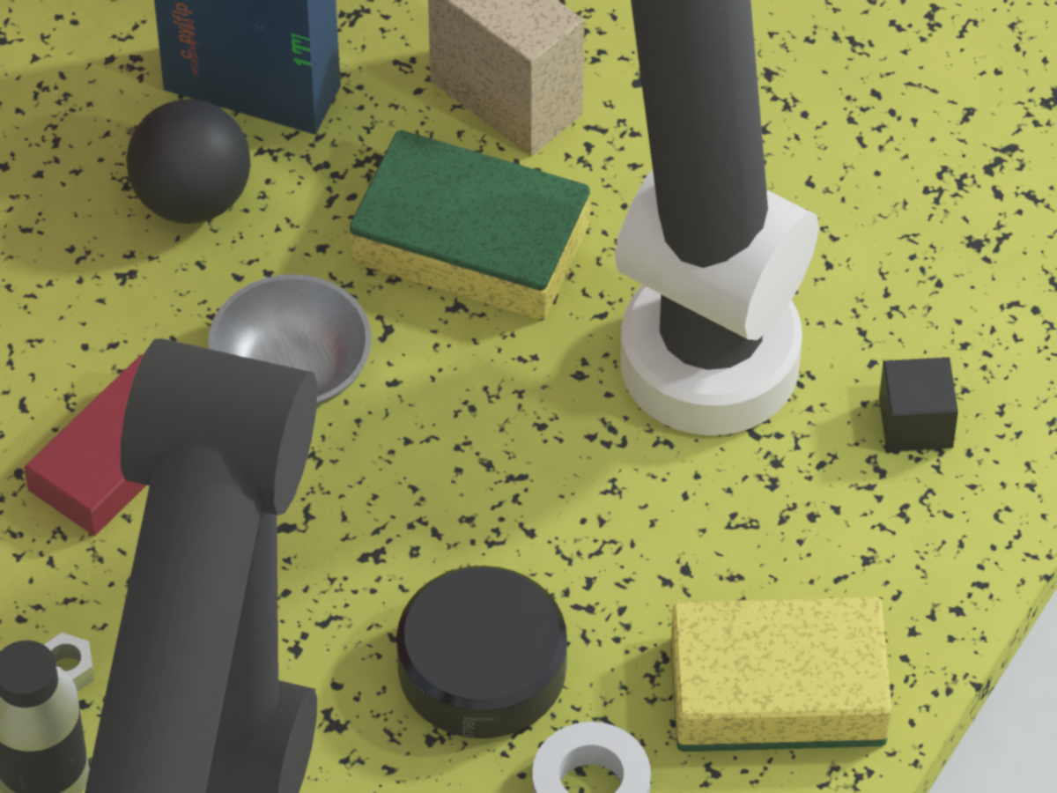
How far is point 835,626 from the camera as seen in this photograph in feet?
7.149

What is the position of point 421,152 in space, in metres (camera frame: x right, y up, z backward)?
(-0.057, 0.131, -2.355)

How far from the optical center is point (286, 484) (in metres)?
1.803

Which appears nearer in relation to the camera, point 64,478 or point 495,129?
point 64,478

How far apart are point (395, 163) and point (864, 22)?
290 mm

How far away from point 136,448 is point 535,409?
536 millimetres

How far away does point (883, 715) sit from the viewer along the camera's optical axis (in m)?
2.153

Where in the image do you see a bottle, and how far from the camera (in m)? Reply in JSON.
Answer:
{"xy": [39, 723], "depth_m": 2.097}

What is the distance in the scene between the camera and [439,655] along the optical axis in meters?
2.169

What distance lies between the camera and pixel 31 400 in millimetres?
2300

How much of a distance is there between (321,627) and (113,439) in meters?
0.150

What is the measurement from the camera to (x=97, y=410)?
89.27 inches

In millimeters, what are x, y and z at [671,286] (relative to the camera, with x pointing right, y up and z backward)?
(72, 55, -2210)

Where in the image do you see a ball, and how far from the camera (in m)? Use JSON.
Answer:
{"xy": [188, 161], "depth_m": 2.317}

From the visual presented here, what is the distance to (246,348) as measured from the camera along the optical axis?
2312mm

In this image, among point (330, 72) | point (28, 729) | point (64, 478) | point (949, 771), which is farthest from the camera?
point (949, 771)

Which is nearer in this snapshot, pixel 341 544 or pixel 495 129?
pixel 341 544

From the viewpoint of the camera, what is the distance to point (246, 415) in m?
1.778

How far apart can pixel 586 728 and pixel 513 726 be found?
3.8cm
